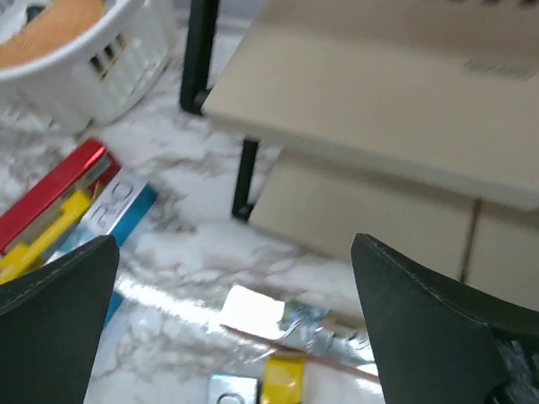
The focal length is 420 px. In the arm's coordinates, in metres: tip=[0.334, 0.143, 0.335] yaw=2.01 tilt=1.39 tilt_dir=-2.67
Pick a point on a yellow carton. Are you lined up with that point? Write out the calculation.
Yellow carton: pixel (283, 383)
Where the gripper would land if lowered straight down: (298, 356)
Offset right in the picture ≈ -0.015 m
Offset up in the picture ≈ -0.024 m
Picture right, in the arm's axes = (cos(yaw), sin(yaw)) = (cos(2.01), sin(2.01)) = (-0.425, 0.905)
Picture up, in the arm's axes = (-sin(yaw), cos(yaw)) = (-0.905, -0.425)
Move = offset right × picture right + offset up × picture up = -0.015 × (-0.425, 0.905) + (-0.024) × (-0.905, -0.425) = (0.028, -0.003) m
Goal = tip + move = (0.334, 0.143) + (0.028, -0.003) = (0.362, 0.140) m
Length of the move = √(0.028² + (-0.003)²) = 0.028 m
Lined up (within 0.02 m)? 0.028 ≥ 0.02, so no
